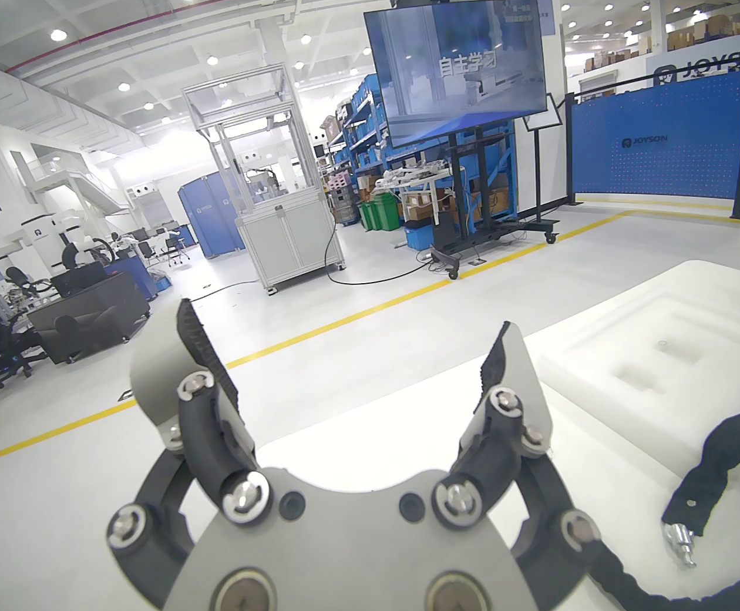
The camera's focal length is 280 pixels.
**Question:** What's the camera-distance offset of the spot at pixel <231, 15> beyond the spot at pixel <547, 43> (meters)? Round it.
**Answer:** Approximately 1.9 m.

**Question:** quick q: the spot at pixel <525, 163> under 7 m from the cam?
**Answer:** Yep.

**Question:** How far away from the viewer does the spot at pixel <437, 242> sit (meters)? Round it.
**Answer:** Approximately 2.4 m.

